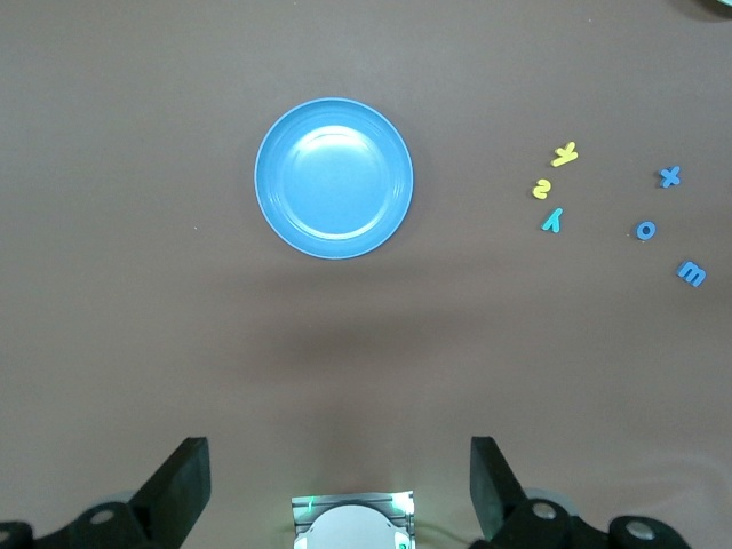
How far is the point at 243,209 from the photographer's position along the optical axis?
58.4cm

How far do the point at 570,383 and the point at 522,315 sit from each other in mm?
139

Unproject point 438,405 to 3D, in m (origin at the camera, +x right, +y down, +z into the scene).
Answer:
(0.104, 0.189, 0.666)

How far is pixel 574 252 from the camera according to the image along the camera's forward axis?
611mm

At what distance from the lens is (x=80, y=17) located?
0.520 metres

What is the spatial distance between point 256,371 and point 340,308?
0.156 m

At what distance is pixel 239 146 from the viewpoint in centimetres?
56.3

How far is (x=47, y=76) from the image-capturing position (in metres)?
0.535

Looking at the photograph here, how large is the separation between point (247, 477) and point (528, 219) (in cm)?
57.3

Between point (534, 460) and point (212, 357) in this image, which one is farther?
point (534, 460)

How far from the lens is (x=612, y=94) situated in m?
0.558

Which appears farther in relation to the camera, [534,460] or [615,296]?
[534,460]

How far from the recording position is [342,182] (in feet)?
1.875

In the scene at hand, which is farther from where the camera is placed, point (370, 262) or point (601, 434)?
point (601, 434)

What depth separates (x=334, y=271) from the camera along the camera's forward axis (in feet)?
1.997

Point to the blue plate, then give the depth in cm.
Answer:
(333, 177), 57.0 cm

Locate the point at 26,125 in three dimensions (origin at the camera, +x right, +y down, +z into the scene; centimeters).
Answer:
(-42.8, -19.3, 54.9)

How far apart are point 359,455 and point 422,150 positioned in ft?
1.517
